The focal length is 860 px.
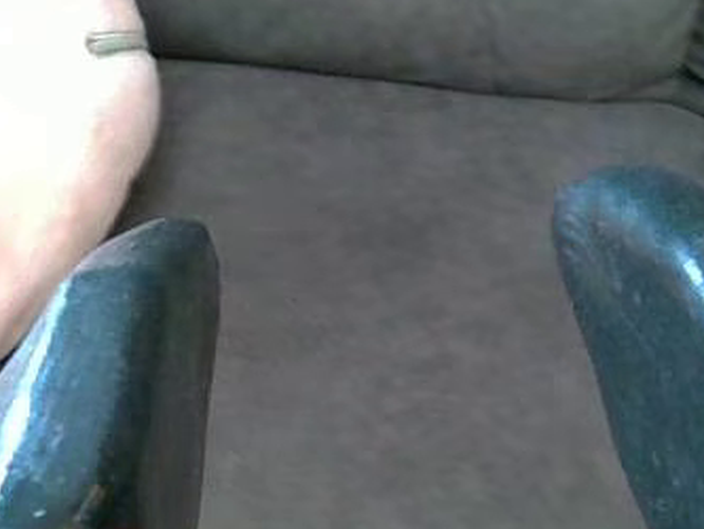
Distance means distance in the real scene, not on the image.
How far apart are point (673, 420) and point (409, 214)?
0.371 m

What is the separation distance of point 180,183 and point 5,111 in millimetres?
132

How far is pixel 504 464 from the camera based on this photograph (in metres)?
0.350

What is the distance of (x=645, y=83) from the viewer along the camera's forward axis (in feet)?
1.649

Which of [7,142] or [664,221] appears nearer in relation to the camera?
[664,221]

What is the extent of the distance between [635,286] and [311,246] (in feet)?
1.157

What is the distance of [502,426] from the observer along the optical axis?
1.185ft

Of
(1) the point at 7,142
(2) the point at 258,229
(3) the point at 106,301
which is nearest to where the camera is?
(3) the point at 106,301

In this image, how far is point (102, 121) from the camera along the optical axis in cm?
38.8

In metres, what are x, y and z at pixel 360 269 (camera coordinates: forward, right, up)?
(0.417, 0.004, -0.003)

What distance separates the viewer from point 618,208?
0.278ft

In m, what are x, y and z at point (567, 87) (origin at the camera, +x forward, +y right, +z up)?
(0.503, 0.126, 0.103)

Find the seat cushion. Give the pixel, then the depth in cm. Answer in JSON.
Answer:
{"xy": [445, 386], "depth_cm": 37.4}

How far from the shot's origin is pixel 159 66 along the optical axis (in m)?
0.533

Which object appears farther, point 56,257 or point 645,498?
point 56,257

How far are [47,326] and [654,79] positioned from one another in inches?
19.37

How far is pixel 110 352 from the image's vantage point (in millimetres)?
63

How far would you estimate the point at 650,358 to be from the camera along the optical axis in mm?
77
